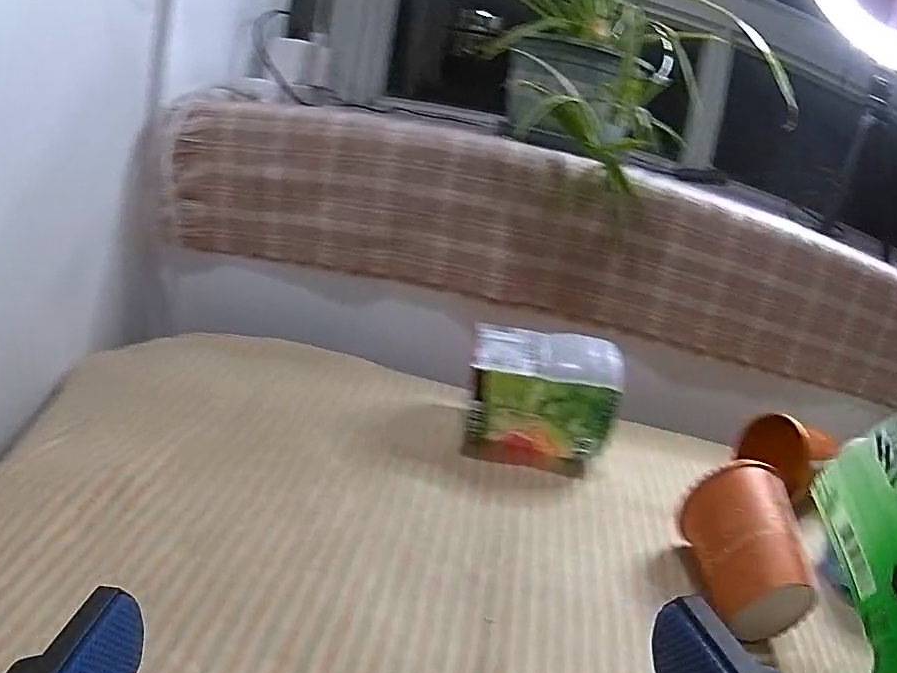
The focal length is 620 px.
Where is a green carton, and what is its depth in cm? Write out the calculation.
Pixel: (541, 416)
Opposite edges: (470, 392), (618, 410)
Size in the image = sqrt((618 - 470)^2 + (410 - 392)^2) = 149 px
Actual size: about 9.8 cm
Distance from the camera = focal length * actual size / size in the image = 620 * 9.8 / 149 = 40.8 cm
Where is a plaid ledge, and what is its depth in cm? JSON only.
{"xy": [591, 241], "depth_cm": 47.7}
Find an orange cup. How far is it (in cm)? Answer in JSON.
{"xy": [746, 556], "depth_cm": 28.0}
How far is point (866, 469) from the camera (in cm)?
17.4
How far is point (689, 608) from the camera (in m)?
0.095
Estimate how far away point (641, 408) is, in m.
0.538
